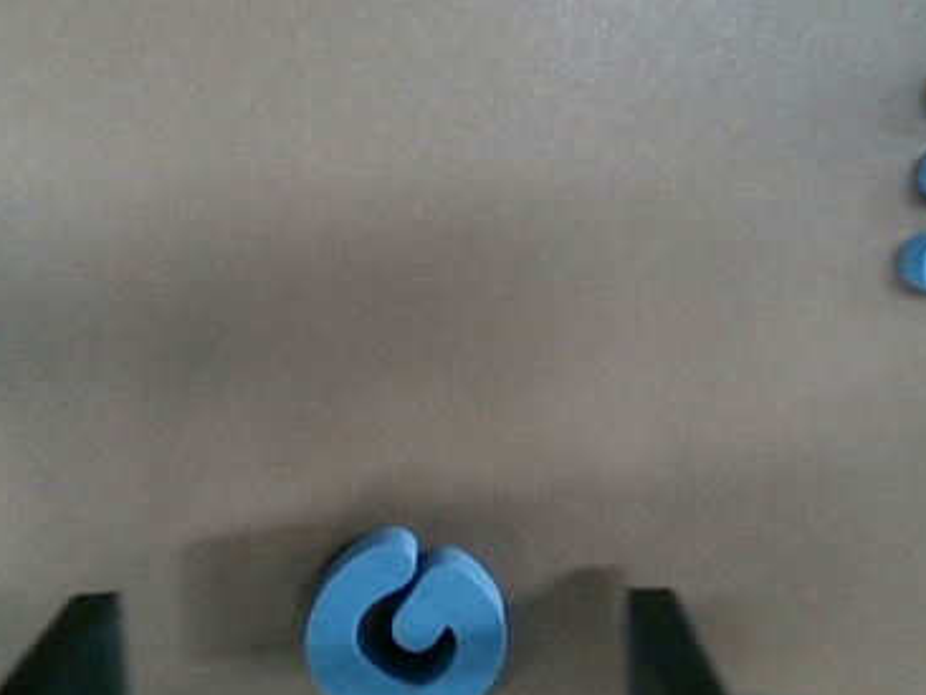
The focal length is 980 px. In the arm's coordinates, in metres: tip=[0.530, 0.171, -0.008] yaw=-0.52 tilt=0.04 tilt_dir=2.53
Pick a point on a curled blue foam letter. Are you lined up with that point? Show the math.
Curled blue foam letter: at (403, 630)
Where the gripper would land: (373, 620)
Offset right in the picture ~ 0.006 m
Offset up in the picture ~ 0.003 m
Picture right, in the arm's axes = (cos(yaw), sin(yaw)) = (cos(-0.52), sin(-0.52)) = (0.868, -0.497)
Picture up, in the arm's axes = (-sin(yaw), cos(yaw)) = (0.497, 0.868)
Move = offset right * picture right + offset up * picture up = 0.006 * (0.868, -0.497) + 0.003 * (0.497, 0.868) = (0.007, 0.000) m
Target = tip + move = (0.530, 0.171) + (0.007, 0.000) = (0.537, 0.171) m
Length of the move = sqrt(0.007**2 + 0.000**2) = 0.007 m
Lined up (within 0.02 m)? 0.007 < 0.02, so yes
